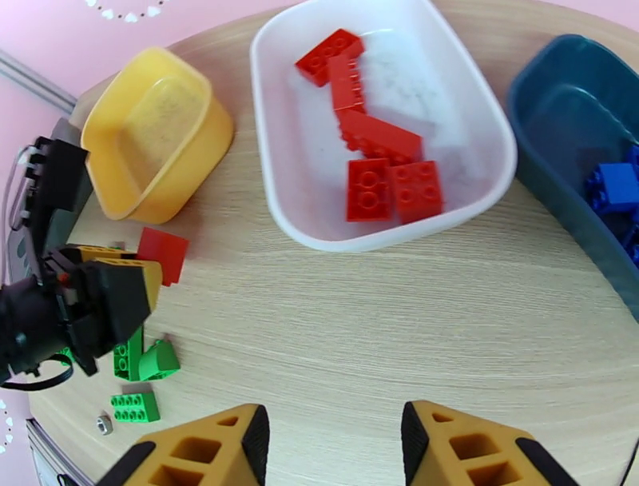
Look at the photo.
Depth of the spot at pixel (x=315, y=227) from the viewer?
Answer: It's about 24.2cm away.
Work out whether the spot at pixel (x=603, y=230) or the spot at pixel (x=413, y=302) is the more distant one.
Answer: It would be the spot at pixel (x=413, y=302).
Say whether the dark teal tray @ (x=559, y=105) is located less than 10cm from the camera that shot this. Return a boolean.
Answer: False
How far is the dark teal tray @ (x=559, y=105) from the red bricks @ (x=375, y=144)?
Answer: 18.2cm or so.
Work out how far the spot at pixel (x=439, y=357) is from the camera's viewpoint.
Answer: Maybe 22.4cm.
